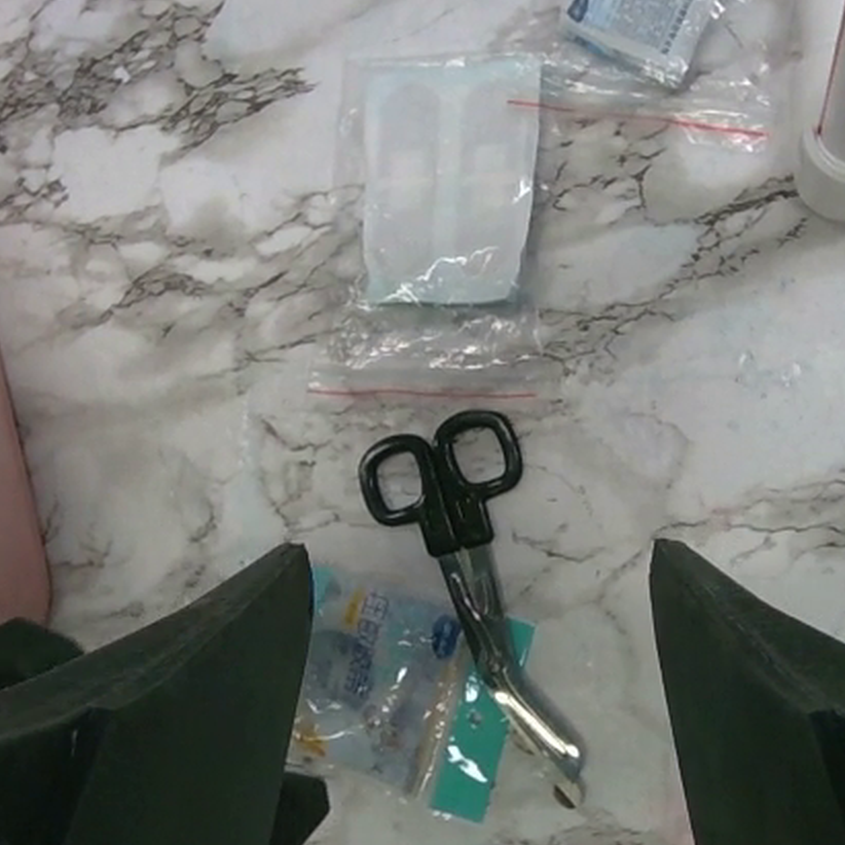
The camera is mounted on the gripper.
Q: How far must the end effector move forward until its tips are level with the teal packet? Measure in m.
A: ~0.037 m
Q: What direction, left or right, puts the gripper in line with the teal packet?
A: Left
